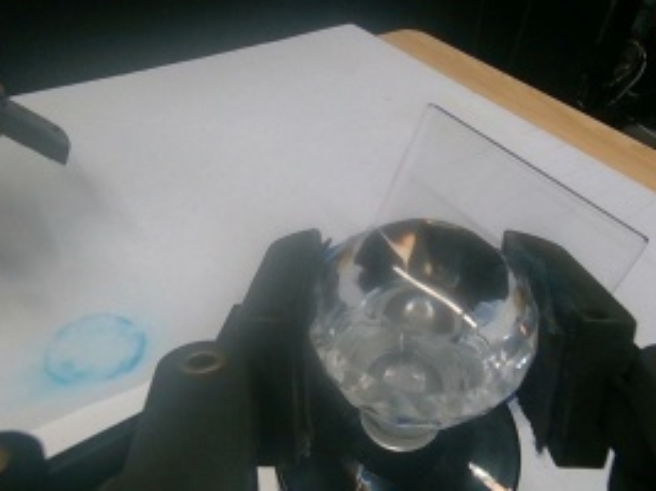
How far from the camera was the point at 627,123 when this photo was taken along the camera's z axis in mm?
1803

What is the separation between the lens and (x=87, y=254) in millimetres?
332

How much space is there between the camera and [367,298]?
0.085 meters

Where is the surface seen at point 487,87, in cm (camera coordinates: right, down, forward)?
(16.9, -16.7, 55.6)

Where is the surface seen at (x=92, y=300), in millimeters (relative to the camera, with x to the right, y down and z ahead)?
(-130, 31, 305)

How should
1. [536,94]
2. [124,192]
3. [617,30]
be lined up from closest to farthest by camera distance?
[124,192] < [536,94] < [617,30]

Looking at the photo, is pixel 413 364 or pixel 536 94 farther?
pixel 536 94

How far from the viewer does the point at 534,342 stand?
8.1 cm

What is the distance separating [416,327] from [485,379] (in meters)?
0.013

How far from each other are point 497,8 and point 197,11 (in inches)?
30.60

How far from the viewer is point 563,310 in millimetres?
77

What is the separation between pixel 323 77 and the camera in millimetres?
521

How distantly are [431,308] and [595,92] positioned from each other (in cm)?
191.6

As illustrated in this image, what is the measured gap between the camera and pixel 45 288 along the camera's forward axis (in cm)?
31.0

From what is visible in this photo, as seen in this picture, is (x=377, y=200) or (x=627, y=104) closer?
(x=377, y=200)

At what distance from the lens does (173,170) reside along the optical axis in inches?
15.69

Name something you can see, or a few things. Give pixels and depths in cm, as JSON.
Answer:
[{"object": "stamp", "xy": [418, 322], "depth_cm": 8.1}]

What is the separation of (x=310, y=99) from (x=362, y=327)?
42.9 centimetres
